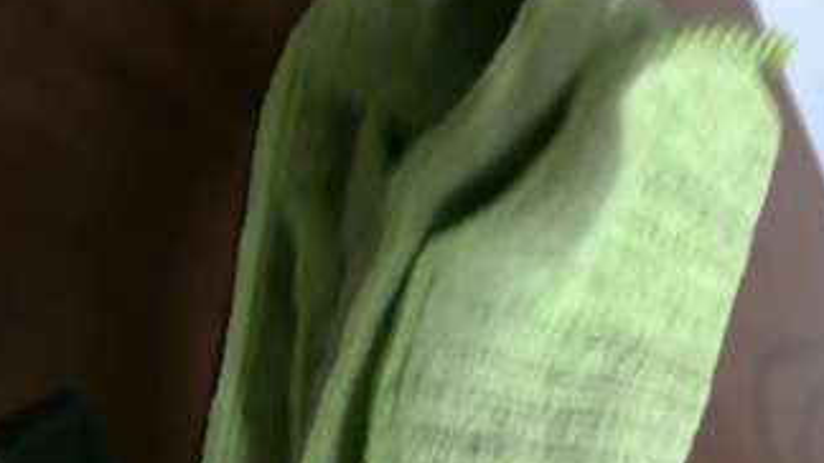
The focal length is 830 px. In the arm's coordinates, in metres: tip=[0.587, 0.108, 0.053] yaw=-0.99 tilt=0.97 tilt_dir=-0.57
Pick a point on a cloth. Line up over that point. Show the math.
Cloth: at (601, 97)
Going straight down, the gripper lands at: (344, 388)
Gap right in the image ~ 0.036 m
Gap up in the image ~ 0.038 m
Image right, in the arm's axes = (cos(yaw), sin(yaw)) = (cos(-0.99), sin(-0.99)) = (0.549, -0.836)
Image up, in the arm's axes = (-sin(yaw), cos(yaw)) = (0.836, 0.549)
Move = gap right * image right + gap up * image up = 0.036 * (0.549, -0.836) + 0.038 * (0.836, 0.549) = (0.052, -0.009) m
Goal = tip + move = (0.587, 0.108) + (0.052, -0.009) = (0.639, 0.099) m
Distance to move = sqrt(0.052**2 + (-0.009)**2) = 0.053 m
Lined up already (within 0.02 m)? 0.053 >= 0.02, so no
